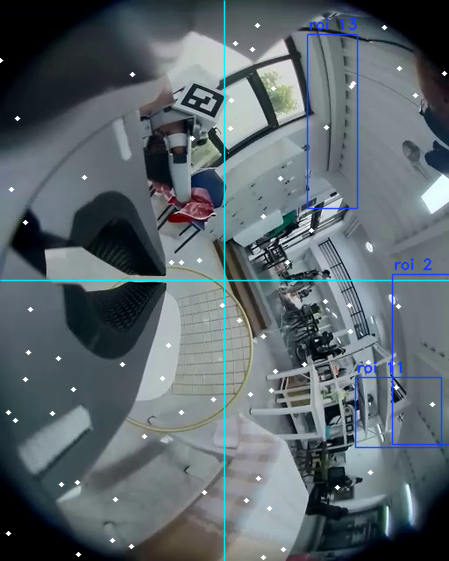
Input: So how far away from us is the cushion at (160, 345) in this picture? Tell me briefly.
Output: Somewhere near 1.4 ft.
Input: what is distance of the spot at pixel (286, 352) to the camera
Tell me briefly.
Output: 7.3 ft, roughly.
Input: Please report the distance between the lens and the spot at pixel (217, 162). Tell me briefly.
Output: The camera is 5.3 ft from the spot at pixel (217, 162).
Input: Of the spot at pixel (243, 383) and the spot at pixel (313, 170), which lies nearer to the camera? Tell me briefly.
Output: The spot at pixel (243, 383) sits closer.
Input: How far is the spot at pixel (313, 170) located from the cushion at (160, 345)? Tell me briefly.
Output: I get 10.5 ft.
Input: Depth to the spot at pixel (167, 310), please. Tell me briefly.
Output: I'd say 1.6 ft.
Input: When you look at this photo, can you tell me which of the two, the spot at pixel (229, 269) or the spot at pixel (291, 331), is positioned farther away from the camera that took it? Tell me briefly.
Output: The spot at pixel (291, 331) lies farther out.
